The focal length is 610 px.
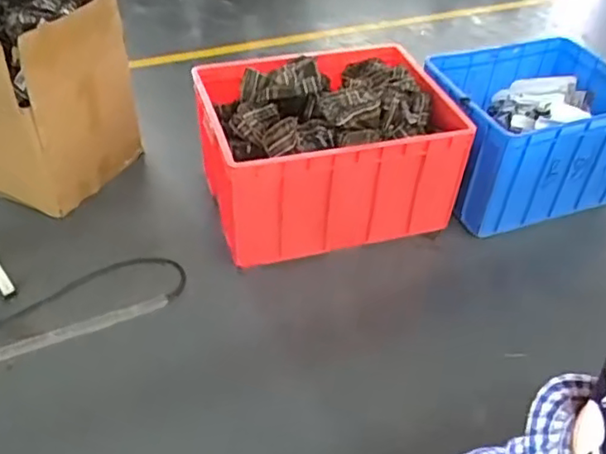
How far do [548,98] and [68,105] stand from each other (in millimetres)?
1532

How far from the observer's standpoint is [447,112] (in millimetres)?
1750

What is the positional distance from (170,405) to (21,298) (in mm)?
496

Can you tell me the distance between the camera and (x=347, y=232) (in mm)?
1780

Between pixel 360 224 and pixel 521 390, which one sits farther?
pixel 360 224

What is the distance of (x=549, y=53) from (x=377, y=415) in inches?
51.98

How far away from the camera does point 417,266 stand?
1710 millimetres

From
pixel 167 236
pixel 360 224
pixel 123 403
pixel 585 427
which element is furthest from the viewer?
pixel 167 236

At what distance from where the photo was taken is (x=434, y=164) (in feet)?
5.592

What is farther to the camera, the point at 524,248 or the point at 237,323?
the point at 524,248

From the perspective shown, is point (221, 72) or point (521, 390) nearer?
point (521, 390)

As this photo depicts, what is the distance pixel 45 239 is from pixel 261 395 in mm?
817

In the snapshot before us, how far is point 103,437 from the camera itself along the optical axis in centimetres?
154.5

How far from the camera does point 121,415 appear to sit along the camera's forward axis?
1563mm

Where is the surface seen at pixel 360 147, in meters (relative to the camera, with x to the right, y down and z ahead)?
(0.148, -0.203, 1.567)

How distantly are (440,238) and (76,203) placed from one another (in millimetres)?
1118

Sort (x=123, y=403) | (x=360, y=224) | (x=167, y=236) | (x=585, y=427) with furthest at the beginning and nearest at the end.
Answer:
(x=167, y=236)
(x=360, y=224)
(x=123, y=403)
(x=585, y=427)

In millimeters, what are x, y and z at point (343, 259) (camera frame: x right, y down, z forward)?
(114, 92, 1740)

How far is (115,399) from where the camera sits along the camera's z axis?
5.149ft

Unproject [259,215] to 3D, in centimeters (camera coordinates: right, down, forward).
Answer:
(-11.6, -3.1, 164.3)

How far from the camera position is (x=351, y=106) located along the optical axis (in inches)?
65.37

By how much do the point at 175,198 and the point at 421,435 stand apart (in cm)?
111.0

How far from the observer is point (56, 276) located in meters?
1.870
